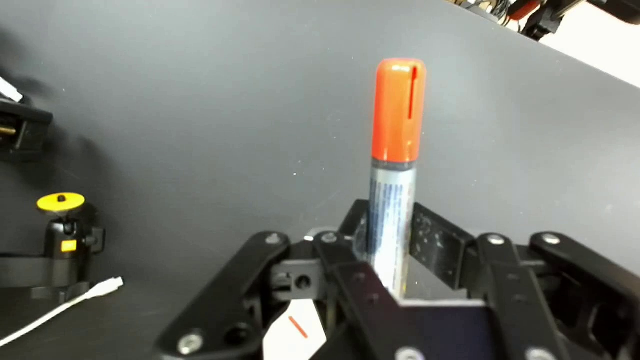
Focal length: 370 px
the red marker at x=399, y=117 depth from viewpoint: 0.135 metres
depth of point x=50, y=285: 0.320 metres
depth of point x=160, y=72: 0.355 metres
